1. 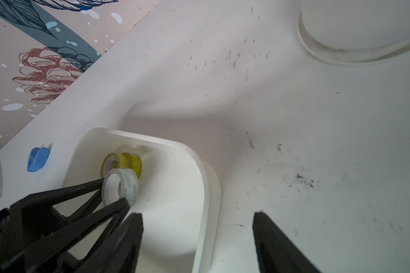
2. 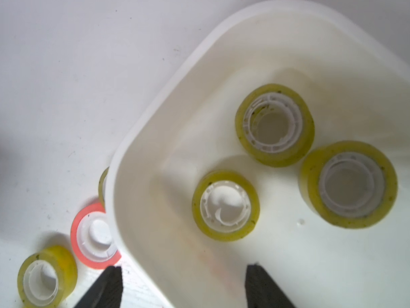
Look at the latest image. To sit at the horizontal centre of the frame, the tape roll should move left.
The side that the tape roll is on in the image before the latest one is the left.
